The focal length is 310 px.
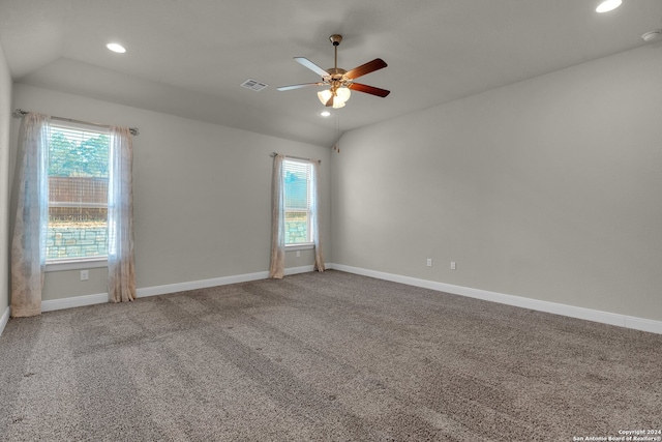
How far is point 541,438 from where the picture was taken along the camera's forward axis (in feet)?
5.24

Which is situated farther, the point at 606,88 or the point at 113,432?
the point at 606,88

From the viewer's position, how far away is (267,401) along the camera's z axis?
6.32 ft

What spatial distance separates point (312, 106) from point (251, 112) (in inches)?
39.7

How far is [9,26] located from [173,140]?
2222 mm

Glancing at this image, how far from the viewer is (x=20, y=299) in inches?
138

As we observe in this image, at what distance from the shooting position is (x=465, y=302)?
13.7 ft

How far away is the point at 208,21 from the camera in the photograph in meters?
2.78

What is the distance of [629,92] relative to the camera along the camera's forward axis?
10.6ft

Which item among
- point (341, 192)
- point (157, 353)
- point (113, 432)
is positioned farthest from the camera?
point (341, 192)

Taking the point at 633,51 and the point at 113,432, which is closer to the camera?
the point at 113,432

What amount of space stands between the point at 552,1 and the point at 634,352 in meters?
3.00

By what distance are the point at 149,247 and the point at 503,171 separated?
199 inches

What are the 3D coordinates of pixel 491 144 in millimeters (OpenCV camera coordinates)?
(2219, -1056, 4281)

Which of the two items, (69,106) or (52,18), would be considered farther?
(69,106)

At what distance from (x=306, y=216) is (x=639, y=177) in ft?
16.2

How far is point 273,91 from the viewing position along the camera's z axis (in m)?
4.38

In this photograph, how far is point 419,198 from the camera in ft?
16.9

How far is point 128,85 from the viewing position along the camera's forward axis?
395 cm

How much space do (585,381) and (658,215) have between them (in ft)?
6.89

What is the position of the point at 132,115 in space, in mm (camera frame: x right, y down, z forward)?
(-2790, -1486, 4371)

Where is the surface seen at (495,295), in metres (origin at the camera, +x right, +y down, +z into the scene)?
(2.25, 1.02, 4.23)

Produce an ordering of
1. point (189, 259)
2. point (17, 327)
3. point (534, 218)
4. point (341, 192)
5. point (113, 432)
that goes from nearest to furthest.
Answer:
point (113, 432), point (17, 327), point (534, 218), point (189, 259), point (341, 192)
